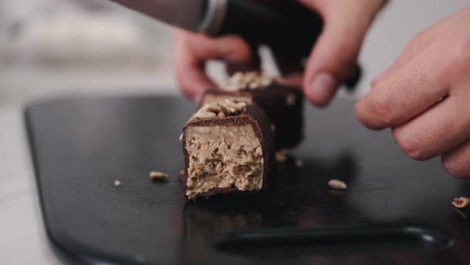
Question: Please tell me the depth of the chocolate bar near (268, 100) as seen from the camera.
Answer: Around 353 millimetres

